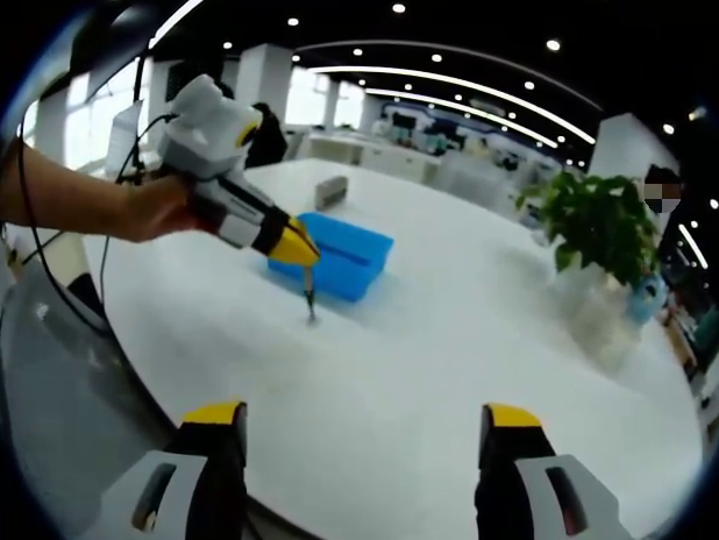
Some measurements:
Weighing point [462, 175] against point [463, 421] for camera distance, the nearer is point [463, 421].
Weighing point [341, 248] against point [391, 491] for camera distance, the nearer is point [391, 491].
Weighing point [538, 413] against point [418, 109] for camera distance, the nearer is point [538, 413].
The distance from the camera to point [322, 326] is 28.1cm.
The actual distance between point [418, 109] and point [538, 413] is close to 566.0cm.
